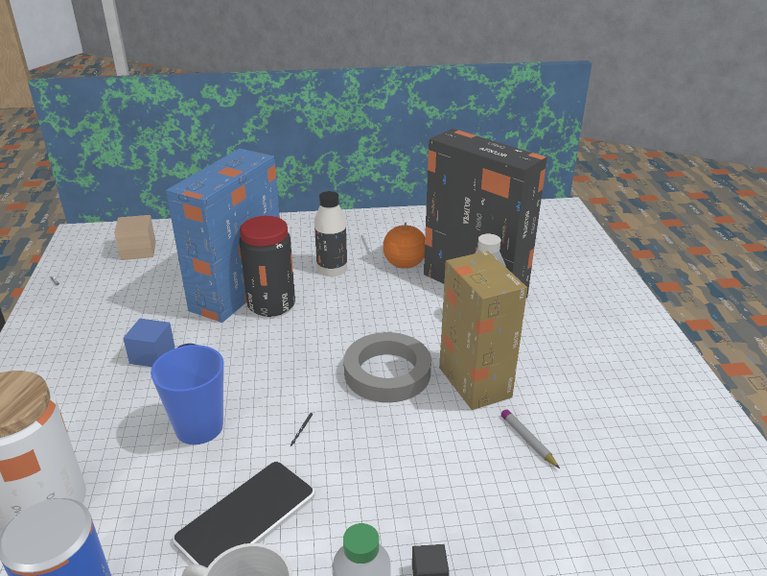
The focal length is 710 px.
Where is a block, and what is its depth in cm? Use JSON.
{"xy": [429, 561], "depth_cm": 66.5}
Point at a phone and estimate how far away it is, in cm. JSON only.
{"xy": [244, 514], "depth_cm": 73.7}
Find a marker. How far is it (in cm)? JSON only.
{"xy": [529, 437], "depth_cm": 82.5}
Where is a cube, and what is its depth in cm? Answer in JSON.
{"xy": [148, 342], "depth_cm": 92.0}
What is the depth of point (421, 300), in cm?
107.5
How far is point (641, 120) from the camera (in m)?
3.106
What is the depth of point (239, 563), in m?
0.597
